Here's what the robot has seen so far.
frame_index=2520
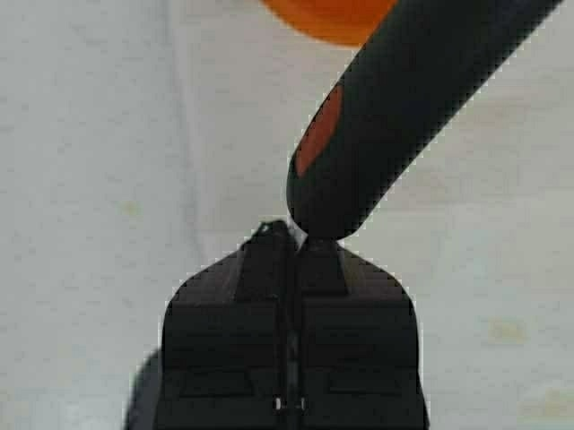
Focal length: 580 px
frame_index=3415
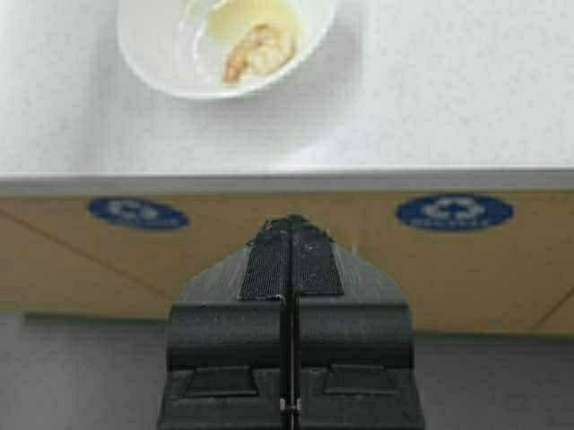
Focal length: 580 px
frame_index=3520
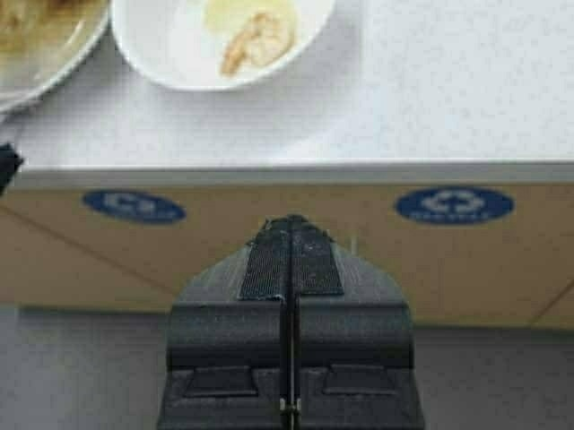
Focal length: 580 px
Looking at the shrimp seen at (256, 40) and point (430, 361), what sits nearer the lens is the shrimp seen at (256, 40).
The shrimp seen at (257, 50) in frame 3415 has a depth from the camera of 0.41 metres.
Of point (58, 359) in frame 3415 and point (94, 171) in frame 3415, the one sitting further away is point (58, 359) in frame 3415.
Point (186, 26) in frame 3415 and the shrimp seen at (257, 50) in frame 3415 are 0.06 metres apart.
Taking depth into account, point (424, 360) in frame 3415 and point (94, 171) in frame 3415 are 0.87 metres apart.
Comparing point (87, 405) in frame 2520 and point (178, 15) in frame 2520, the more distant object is point (87, 405) in frame 2520.
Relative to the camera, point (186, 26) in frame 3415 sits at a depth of 0.43 metres.
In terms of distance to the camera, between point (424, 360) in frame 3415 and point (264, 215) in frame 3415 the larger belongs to point (424, 360) in frame 3415.
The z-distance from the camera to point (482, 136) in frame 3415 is 0.36 metres.
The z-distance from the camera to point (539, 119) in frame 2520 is 0.34 metres.
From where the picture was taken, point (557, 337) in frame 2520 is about 0.36 metres away.
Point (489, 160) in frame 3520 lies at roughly 0.35 metres from the camera.
